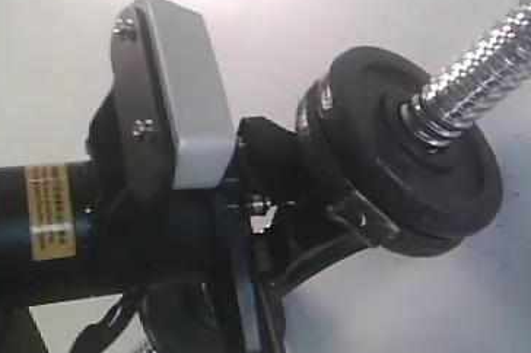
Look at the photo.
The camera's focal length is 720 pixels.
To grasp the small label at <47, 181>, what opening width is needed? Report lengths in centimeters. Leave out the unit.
1.5
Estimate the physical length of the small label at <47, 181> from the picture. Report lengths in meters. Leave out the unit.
0.037
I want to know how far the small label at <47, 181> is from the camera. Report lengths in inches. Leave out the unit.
10.7
